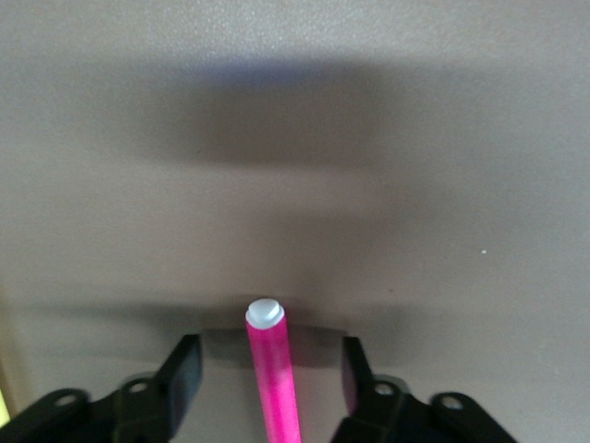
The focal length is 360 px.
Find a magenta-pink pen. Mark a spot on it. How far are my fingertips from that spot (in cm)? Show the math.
Where the fingertips would meet: pixel (273, 352), depth ≈ 16.4 cm
Magenta-pink pen: pixel (274, 370), depth ≈ 14.6 cm
Ahead = object depth − fingertip depth = 14.6 − 16.4 = -1.8 cm
Right of the fingertips ≈ 0.1 cm
Down from the fingertips ≈ 0.1 cm
Total distance = √(ahead² + right² + down²) = √((-1.8)² + 0.1² + 0.1²) = 1.8 cm
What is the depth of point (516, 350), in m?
0.15
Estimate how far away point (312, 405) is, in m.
0.17
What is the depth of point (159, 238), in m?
0.14
